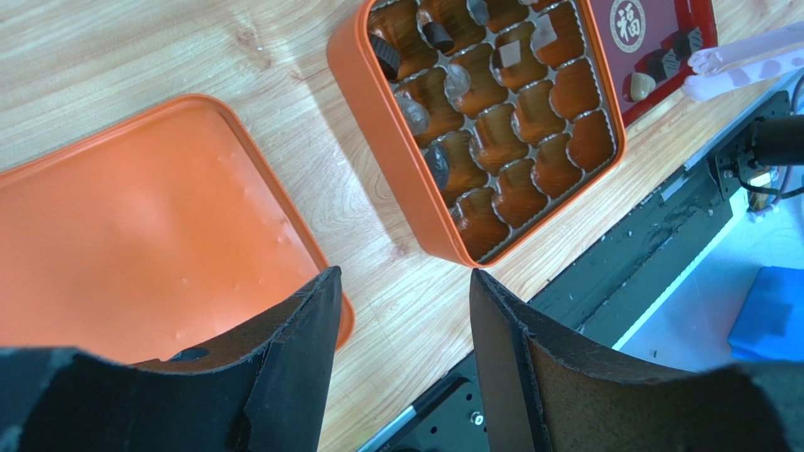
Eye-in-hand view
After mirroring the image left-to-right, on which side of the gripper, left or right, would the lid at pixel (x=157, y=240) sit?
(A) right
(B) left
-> (A)
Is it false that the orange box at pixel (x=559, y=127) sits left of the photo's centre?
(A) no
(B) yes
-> (B)
